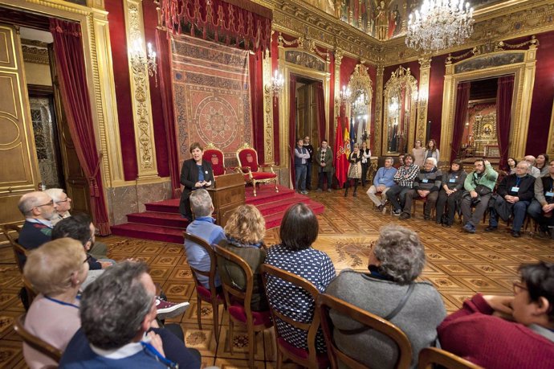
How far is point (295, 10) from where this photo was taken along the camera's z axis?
21.4 ft

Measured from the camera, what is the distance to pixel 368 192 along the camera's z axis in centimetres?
574

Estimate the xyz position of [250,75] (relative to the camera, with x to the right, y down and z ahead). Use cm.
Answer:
(-62, -251, 610)

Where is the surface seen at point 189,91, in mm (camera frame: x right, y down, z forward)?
(-1693, -1810, 5160)

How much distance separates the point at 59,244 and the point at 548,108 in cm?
951

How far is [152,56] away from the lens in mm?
4465

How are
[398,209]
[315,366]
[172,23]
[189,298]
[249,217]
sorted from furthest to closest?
1. [398,209]
2. [172,23]
3. [189,298]
4. [249,217]
5. [315,366]

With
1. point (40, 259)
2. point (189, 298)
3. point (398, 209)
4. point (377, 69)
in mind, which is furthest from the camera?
point (377, 69)

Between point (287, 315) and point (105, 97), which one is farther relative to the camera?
point (105, 97)

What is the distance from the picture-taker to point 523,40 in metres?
6.71

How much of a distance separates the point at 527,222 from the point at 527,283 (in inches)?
178

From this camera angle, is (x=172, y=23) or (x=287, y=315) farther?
(x=172, y=23)

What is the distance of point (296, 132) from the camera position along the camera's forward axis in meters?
9.21

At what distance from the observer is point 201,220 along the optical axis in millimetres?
2045

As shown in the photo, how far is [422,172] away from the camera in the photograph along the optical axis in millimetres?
5137

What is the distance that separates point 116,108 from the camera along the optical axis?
436 cm

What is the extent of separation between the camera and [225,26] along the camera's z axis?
4.71 m

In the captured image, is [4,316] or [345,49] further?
[345,49]

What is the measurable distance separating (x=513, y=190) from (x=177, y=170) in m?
5.73

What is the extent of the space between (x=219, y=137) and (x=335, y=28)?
4863 millimetres

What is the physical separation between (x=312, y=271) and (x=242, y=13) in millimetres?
5171

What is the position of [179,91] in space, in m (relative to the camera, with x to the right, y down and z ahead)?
(-1.84, -1.76, 5.01)

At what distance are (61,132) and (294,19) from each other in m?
5.65
